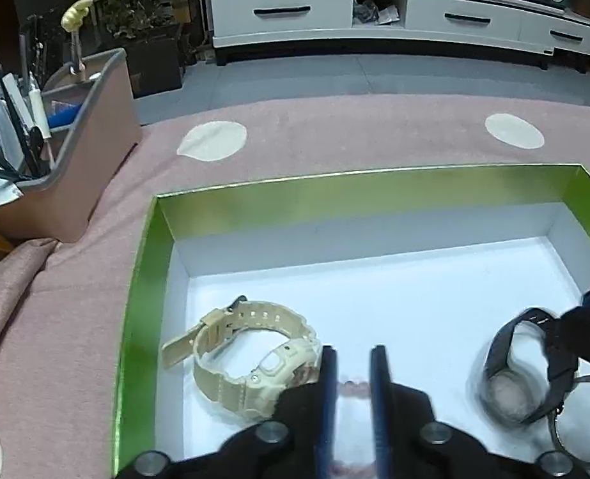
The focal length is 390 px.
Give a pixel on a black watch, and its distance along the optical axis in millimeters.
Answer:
[517, 369], 192 millimeters

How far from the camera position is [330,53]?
65.29 inches

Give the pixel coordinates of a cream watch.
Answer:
(248,356)

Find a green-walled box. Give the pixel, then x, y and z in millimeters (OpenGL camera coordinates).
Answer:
(140,299), at (-72, -27, -171)

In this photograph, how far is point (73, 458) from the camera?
17.5cm

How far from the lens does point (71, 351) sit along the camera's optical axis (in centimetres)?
22.5

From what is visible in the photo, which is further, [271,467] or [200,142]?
[200,142]

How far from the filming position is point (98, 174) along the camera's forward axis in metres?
0.323

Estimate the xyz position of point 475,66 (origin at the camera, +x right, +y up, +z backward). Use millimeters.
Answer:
(830, 843, -1597)

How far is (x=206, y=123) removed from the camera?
40.0 centimetres

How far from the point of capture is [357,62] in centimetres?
159.4

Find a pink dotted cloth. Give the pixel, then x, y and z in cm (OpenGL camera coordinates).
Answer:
[351,133], at (5.3, 10.3, -36.9)

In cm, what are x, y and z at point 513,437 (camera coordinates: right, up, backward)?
(11.4, -10.7, -16.6)

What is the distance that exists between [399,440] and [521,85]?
1.877 meters

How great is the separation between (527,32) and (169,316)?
2.046 m

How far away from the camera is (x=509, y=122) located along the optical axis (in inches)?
15.27

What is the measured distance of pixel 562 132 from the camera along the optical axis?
1.235 feet

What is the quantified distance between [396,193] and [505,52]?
1942mm

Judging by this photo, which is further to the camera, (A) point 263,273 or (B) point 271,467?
(A) point 263,273

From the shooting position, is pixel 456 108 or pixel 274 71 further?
pixel 274 71

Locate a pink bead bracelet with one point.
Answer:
(354, 387)

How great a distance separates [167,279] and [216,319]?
0.129 ft
